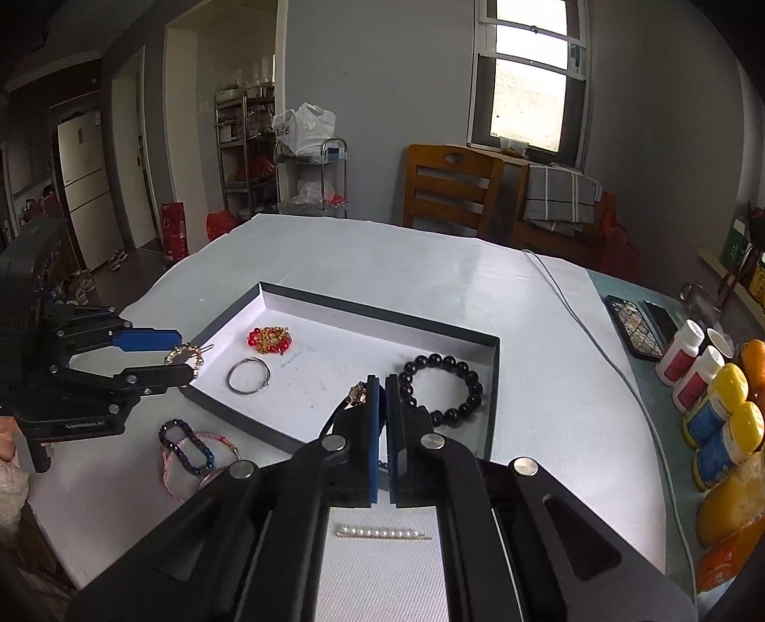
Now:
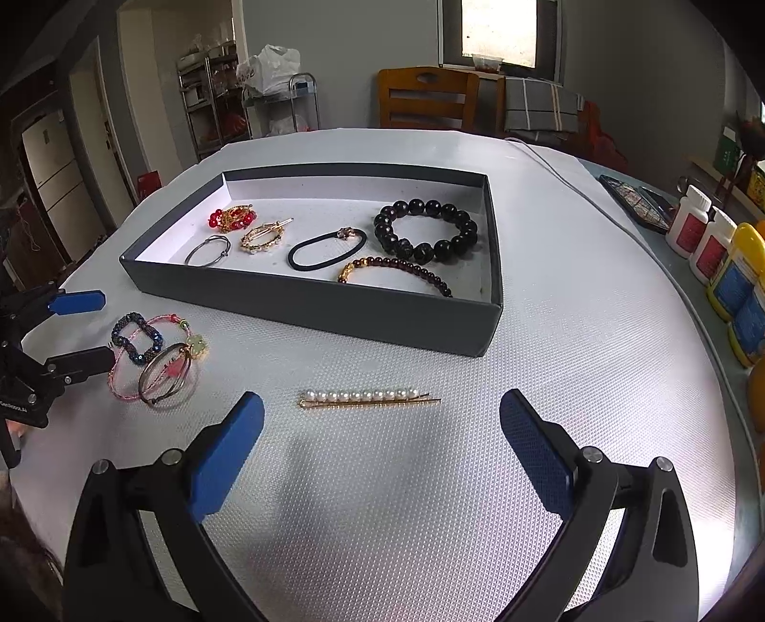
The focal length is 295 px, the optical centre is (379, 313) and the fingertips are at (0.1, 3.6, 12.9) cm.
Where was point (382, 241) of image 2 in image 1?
[403, 405]
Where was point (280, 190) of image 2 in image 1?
[313, 314]
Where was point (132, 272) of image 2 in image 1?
[186, 392]
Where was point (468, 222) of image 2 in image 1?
[476, 385]
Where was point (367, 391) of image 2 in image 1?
[383, 529]
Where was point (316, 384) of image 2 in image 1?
[348, 519]
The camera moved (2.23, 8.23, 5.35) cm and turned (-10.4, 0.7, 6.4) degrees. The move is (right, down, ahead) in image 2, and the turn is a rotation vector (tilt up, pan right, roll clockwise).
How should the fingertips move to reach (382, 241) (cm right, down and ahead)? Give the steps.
In image 1: (403, 405)
Lens distortion: small
Without the rotation = (403, 405) rotated by (10.4, -0.7, -6.4) degrees = (405, 346)
Disparity in y = 346 − 241 = 105 px
Pixels from centre = 346 − 313 = 33 px
Depth = (focal length × move down − pixels from centre × move ahead) ÷ disparity = (295 × 8.23 − 33 × 5.35) ÷ 105 = (2427.85 − 176.55) ÷ 105 = 2251.3 ÷ 105 = 21.4 cm
Right of the camera = (x − centre x) × depth ÷ focal length = (382 − 379) × 21.4 ÷ 295 = 0.2 cm
Down from the camera = (y − centre y) × depth ÷ focal length = (241 − 313) × 21.4 ÷ 295 = -5.2 cm
From the fingertips = (right, down, depth) − fingertips = (0.2, -5.2, 21.4) − (0.1, 3.6, 12.9) = (0.1, -8.8, 8.5) cm
Would the fingertips close on that exact spot? no
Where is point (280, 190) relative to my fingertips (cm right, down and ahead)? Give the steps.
In image 1: (313, 314)
Lens distortion: too large to triangulate
Estimated depth ≈ 29.0 cm
Right of the camera ≈ -10.8 cm
Down from the camera ≈ -13.5 cm
From the fingertips = (right, down, depth) − fingertips = (-10.8, -13.5, 29.0) − (0.1, 3.6, 12.9) = (-10.9, -17.1, 16.1) cm
Would the fingertips close on that exact spot? no
